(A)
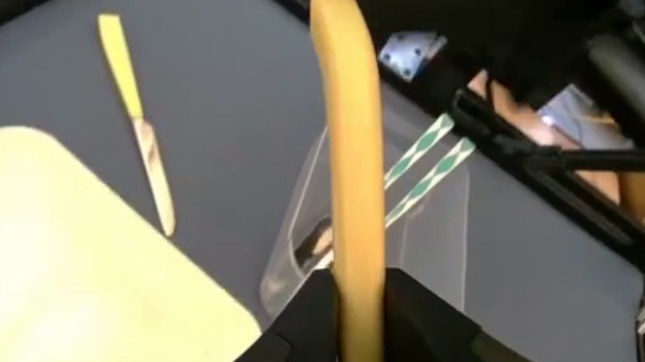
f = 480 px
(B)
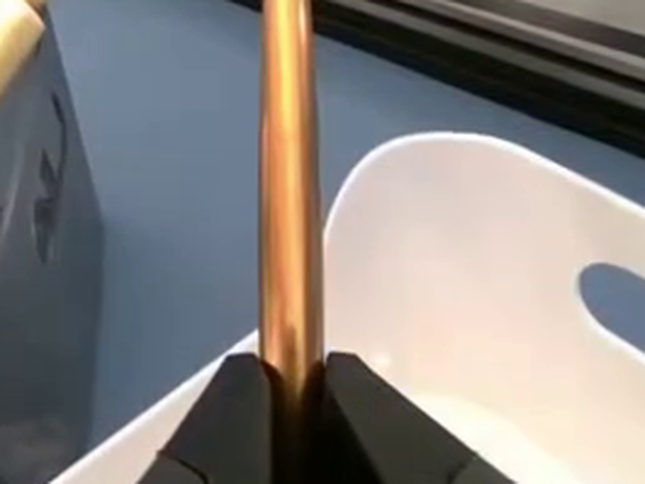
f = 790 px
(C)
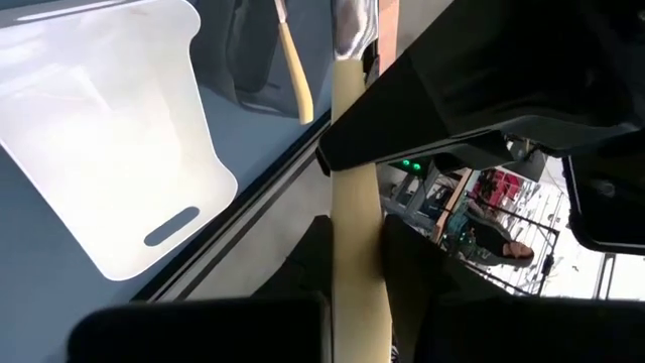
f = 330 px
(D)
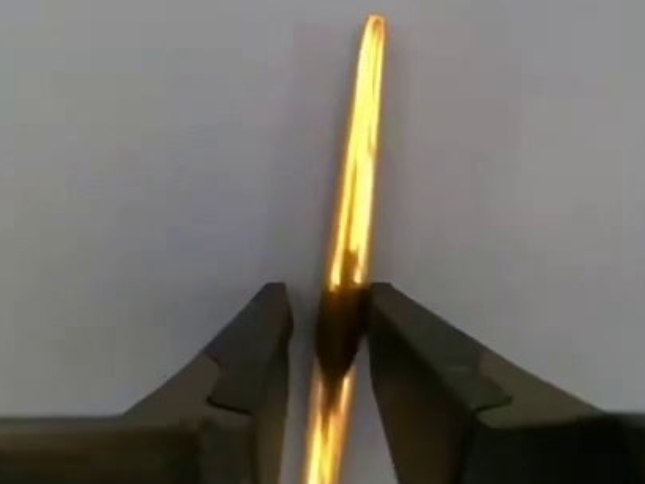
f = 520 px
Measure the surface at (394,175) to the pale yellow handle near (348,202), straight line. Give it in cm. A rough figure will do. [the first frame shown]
About 31 cm apart.

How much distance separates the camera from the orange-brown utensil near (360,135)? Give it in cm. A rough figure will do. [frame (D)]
The orange-brown utensil near (360,135) sits about 10 cm away.

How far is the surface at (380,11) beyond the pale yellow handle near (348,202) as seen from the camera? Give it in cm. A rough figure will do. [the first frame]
By about 4 cm.

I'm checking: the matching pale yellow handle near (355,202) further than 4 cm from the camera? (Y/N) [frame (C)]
Y

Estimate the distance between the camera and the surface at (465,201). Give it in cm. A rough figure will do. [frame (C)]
The camera is 359 cm from the surface at (465,201).

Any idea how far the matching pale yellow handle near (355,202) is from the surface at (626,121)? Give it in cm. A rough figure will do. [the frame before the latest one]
Somewhere around 7 cm.

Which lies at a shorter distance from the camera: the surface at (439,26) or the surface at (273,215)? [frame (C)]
That would be the surface at (439,26).

